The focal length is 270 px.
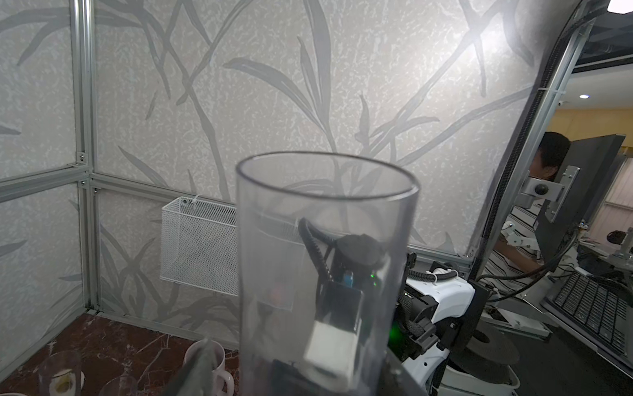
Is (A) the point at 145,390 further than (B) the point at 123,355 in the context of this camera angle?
No

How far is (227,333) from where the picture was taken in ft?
2.685

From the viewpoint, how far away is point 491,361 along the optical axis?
799mm

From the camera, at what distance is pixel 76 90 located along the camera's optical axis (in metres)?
0.615

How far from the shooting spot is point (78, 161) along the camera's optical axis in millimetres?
653

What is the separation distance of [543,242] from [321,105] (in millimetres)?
553

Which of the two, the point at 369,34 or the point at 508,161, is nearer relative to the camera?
the point at 369,34

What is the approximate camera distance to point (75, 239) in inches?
27.33

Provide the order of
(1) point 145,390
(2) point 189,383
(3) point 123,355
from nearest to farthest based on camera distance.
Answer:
(2) point 189,383
(1) point 145,390
(3) point 123,355

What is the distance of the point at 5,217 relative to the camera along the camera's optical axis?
20.11 inches

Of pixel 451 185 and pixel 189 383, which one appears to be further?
pixel 451 185

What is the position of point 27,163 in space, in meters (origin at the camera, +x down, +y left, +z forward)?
(-0.070, 0.622, 0.537)

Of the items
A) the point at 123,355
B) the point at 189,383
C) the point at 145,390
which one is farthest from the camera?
the point at 123,355

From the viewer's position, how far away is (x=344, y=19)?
609 mm

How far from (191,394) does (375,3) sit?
0.701 metres

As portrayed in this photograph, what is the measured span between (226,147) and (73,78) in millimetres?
384

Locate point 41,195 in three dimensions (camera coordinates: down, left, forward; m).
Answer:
(-0.006, 0.637, 0.579)

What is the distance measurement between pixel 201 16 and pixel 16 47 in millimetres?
356

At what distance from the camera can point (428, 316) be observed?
1.035 ft

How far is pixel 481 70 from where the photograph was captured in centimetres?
63.6

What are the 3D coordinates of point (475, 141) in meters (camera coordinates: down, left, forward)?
(-0.121, -0.365, 0.674)

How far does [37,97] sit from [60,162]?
0.480 feet

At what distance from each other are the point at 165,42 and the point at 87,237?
540mm
